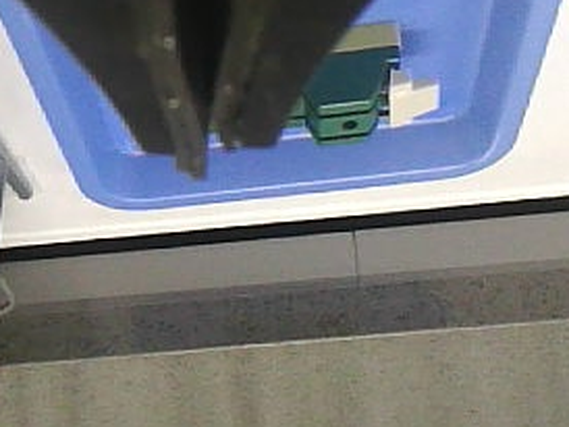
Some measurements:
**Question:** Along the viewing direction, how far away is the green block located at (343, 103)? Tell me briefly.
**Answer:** About 541 millimetres.

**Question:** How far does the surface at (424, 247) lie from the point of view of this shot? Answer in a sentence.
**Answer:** The camera is 759 millimetres from the surface at (424, 247).

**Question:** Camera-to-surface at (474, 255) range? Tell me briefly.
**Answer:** Depth: 753 millimetres.

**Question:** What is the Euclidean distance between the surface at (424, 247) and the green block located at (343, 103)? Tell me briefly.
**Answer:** Best guess: 243 millimetres.

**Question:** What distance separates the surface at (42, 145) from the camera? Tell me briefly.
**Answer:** Close to 644 millimetres.

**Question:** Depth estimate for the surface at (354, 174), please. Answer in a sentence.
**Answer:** I'd say 647 millimetres.

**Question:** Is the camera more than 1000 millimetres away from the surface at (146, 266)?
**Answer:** Nope

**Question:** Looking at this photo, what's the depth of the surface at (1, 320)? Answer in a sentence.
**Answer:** It's roughly 736 millimetres from the lens.

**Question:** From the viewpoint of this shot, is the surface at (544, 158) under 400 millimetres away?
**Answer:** Nope

